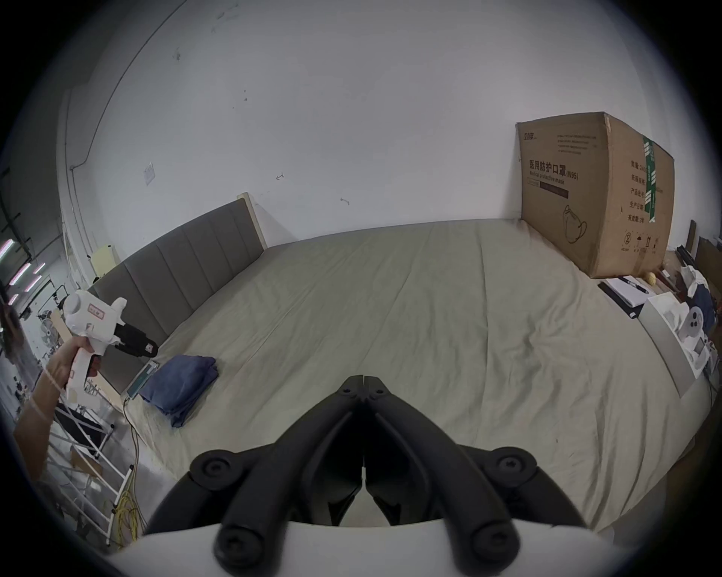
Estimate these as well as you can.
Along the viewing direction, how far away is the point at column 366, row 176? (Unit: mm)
roughly 965 millimeters
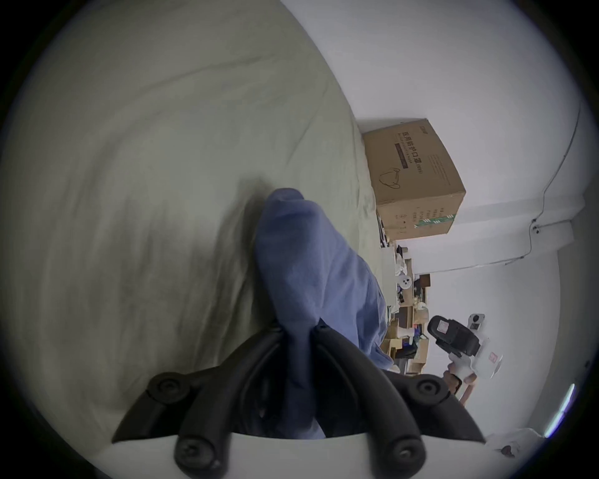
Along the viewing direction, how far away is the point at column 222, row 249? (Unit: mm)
roughly 86 millimeters
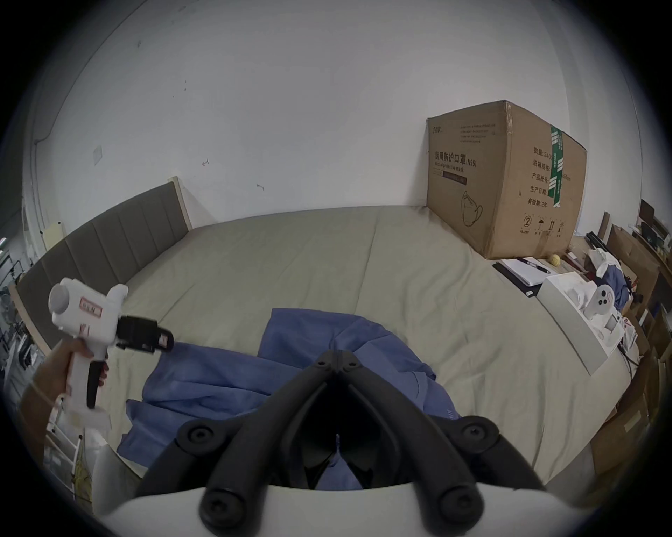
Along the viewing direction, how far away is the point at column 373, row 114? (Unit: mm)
roughly 790 millimeters
